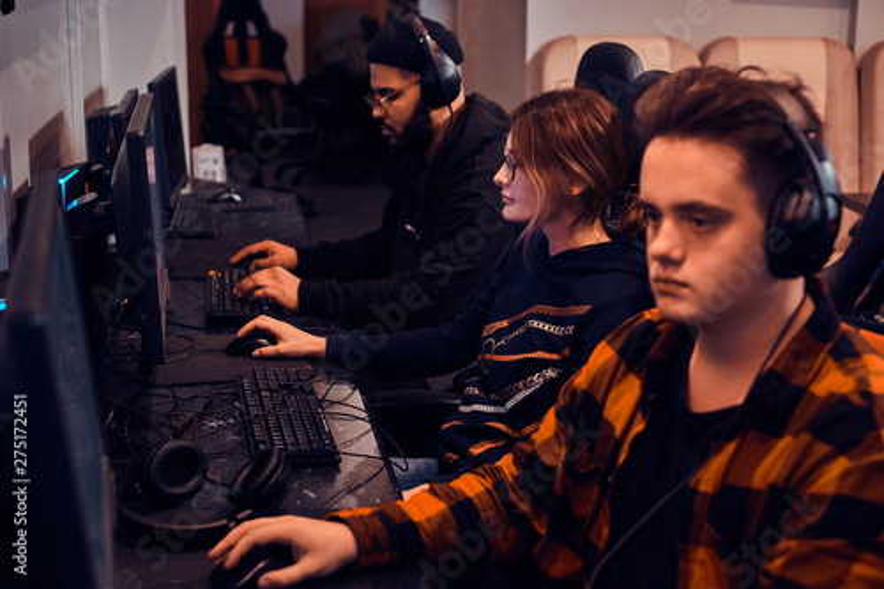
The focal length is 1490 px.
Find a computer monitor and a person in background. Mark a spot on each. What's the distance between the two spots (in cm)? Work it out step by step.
Computer monitor: pixel (140, 232), depth ~ 210.7 cm
Person in background: pixel (525, 292), depth ~ 220.2 cm
Gap in the image plane ~ 55.5 cm
Depth gap = 220.2 - 210.7 = 9.5 cm
Straight-line distance = sqrt(gap in the image plane**2 + depth gap**2) = sqrt(55.5**2 + 9.5**2) = 56.3 cm
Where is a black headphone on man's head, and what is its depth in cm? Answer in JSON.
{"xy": [803, 202], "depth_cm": 157.8}
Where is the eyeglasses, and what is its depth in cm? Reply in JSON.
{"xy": [388, 96], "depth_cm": 289.4}
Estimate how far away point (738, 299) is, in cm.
162.1
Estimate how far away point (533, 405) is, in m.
2.130
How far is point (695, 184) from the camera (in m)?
1.604
